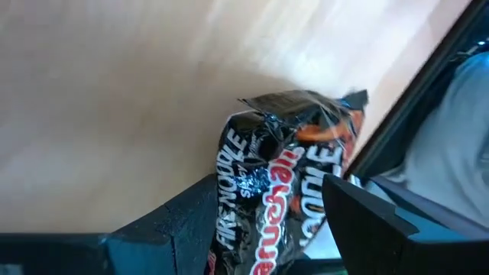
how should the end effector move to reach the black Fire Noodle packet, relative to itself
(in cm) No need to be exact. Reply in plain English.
1 cm to the right, 2 cm up and 0 cm forward, relative to the hand.

